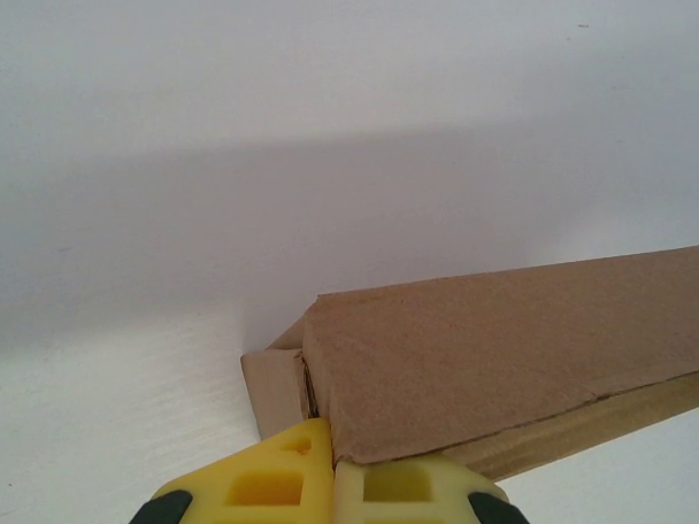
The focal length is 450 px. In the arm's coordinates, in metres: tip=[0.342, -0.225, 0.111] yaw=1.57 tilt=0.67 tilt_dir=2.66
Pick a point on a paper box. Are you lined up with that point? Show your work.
Paper box: at (505, 351)
Spot straight below the gripper: (262, 393)
Gap right in the picture ~ 0.038 m
Gap up in the picture ~ 0.018 m
Picture right, in the arm's axes = (cos(yaw), sin(yaw)) = (cos(1.57), sin(1.57)) = (0.001, 1.000)
Picture up, in the arm's axes = (-sin(yaw), cos(yaw)) = (-1.000, 0.001)
Move = gap right * picture right + gap up * picture up = 0.038 * (0.001, 1.000) + 0.018 * (-1.000, 0.001) = (-0.018, 0.038) m
New position = tip + move = (0.342, -0.225) + (-0.018, 0.038) = (0.324, -0.187) m
Distance to move = sqrt((-0.018)**2 + 0.038**2) = 0.042 m
Lined up (within 0.02 m)? 0.042 >= 0.02, so no
